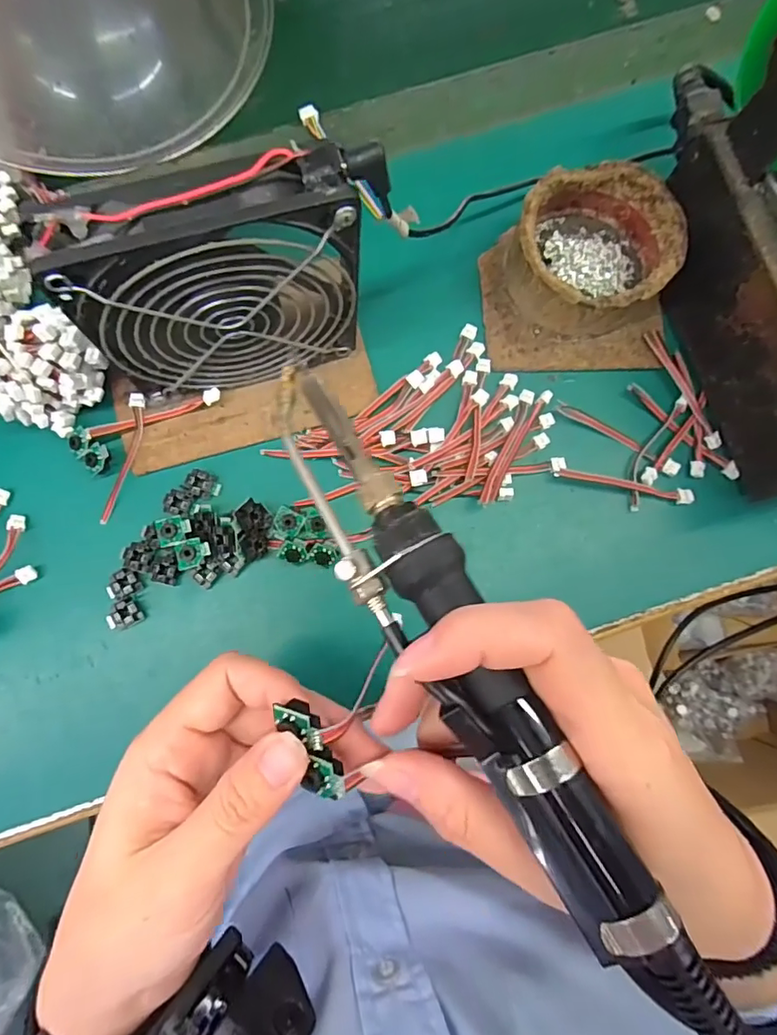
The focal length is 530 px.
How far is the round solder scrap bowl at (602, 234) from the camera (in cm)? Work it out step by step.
Edges: (519, 234), (687, 234)
Actual size ≈ 9.3 cm
Apparent size = 687 - 519 = 168 px
Depth = focal length · actual size / apparent size = 530 · 9.3 / 168 = 29.3 cm
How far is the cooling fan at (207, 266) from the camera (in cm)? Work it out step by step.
Edges: (27, 266), (391, 191)
Actual size ≈ 16.9 cm
Apparent size = √((391 - 27)² + (266 - 191)²) = 372 px
Depth = focal length · actual size / apparent size = 530 · 16.9 / 372 = 24.1 cm
